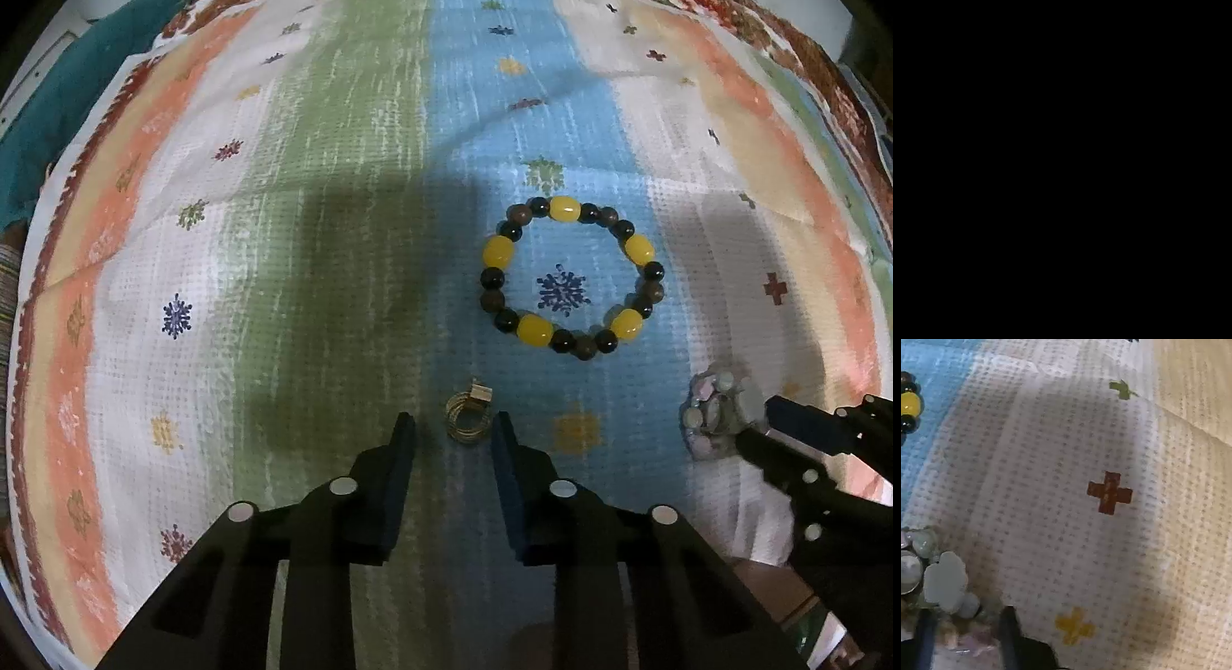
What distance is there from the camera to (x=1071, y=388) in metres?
0.159

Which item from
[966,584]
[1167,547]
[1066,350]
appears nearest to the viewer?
[966,584]

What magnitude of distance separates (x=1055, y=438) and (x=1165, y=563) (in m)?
0.075

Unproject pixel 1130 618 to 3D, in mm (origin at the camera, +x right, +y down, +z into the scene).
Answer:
(29, 46, 124)

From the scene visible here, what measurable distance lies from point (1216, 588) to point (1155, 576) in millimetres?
37

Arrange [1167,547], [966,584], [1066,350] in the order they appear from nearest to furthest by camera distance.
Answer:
[966,584] < [1167,547] < [1066,350]

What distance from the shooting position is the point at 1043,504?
0.134m

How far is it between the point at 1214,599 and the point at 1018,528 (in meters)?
0.099

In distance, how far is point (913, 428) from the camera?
13.5 centimetres

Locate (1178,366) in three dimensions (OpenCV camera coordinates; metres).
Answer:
(0.078, -0.089, 0.183)

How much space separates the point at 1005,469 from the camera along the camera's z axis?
0.136 m

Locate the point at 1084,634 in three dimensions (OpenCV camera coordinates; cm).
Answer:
(0.9, 5.0, 11.9)

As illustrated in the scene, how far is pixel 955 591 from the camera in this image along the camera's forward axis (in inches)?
4.28

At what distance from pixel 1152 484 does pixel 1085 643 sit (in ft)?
0.252

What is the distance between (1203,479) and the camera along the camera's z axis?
6.11 inches

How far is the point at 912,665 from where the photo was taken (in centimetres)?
7.1

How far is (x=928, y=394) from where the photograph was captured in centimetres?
14.5

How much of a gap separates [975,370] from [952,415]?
0.106ft

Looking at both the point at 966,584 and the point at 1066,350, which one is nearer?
the point at 966,584

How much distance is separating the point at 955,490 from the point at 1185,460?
0.115 meters

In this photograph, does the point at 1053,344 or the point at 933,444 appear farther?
the point at 1053,344

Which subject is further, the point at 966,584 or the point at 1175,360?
the point at 1175,360

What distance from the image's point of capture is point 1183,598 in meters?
0.133
